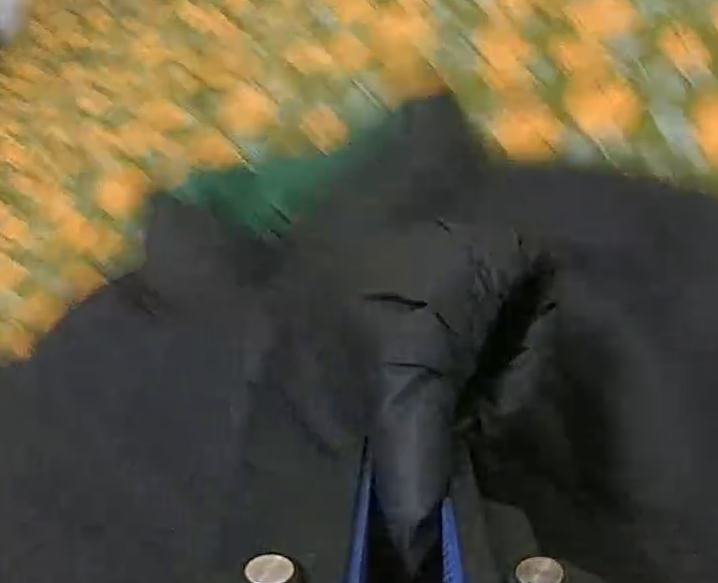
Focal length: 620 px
proximity winner point <609, 510> vs point <492, 263>: point <492, 263>
depth to point <571, 235>: 24.3 cm
point <434, 191> vs point <687, 198> farther: point <434, 191>
point <325, 137> z distance from camera: 42.9 cm
point <674, 441> depth from viewpoint: 17.7 cm
